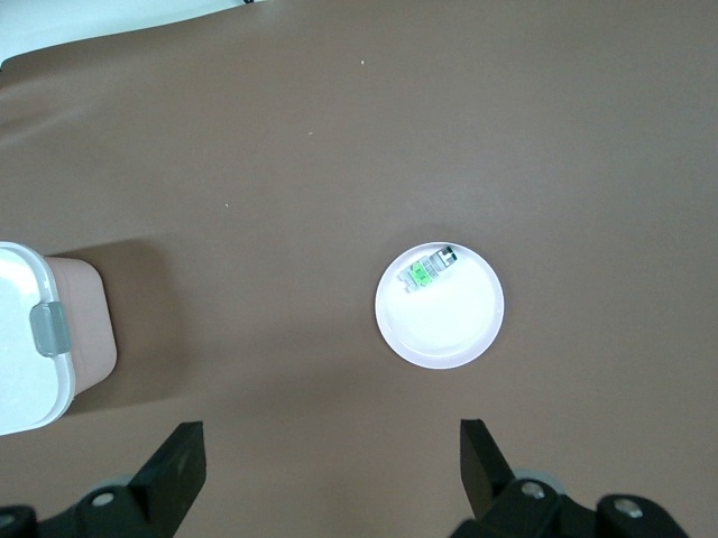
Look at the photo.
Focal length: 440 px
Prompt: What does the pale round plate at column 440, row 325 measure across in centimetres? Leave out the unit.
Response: 18.5

